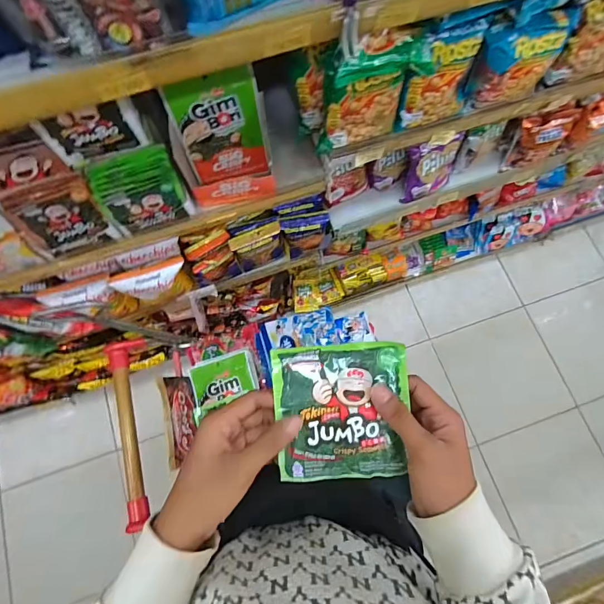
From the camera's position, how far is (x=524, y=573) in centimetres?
27.4

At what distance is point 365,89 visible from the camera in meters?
0.54

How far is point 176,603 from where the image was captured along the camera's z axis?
29.6cm

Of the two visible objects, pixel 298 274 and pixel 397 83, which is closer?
pixel 397 83

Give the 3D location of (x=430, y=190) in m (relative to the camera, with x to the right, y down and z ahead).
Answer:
(0.286, -0.249, 0.845)

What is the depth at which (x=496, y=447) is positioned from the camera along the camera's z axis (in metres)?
1.38

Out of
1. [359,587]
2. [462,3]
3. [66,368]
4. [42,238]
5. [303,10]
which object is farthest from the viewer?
[66,368]

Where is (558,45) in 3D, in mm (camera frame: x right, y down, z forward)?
(378, -379, 561)

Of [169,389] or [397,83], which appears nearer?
[397,83]

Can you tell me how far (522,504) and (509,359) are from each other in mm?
514

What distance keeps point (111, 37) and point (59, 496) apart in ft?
5.07

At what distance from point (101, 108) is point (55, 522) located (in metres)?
1.47

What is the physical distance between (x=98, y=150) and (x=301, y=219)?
1.407 ft

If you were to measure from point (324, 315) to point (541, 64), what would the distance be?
0.56 m

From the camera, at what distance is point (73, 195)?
1.881 ft

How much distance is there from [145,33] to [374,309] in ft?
3.74

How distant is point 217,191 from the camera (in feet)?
2.14

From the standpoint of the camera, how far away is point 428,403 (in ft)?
1.09

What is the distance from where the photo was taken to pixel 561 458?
138.1 cm

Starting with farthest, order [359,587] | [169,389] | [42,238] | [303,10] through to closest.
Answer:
[169,389] → [42,238] → [303,10] → [359,587]

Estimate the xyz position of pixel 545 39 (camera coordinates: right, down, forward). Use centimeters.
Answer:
(35.7, -38.4, 55.5)

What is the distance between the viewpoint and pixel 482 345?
60.33 inches

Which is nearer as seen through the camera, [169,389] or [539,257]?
[169,389]
